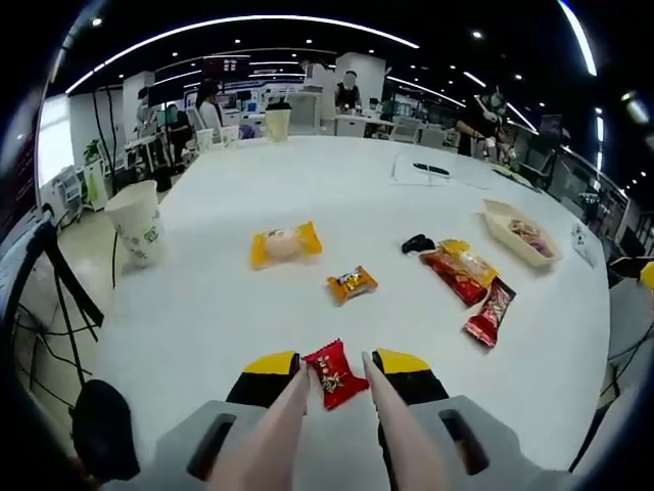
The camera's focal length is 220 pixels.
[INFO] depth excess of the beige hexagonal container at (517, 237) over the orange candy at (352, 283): 7 cm.
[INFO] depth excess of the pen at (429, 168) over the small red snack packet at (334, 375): 44 cm.
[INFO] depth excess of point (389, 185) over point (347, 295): 24 cm.
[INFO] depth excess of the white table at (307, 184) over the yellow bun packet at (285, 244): 17 cm.
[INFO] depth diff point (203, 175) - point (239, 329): 26 cm.
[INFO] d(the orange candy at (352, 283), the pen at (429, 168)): 54 cm.
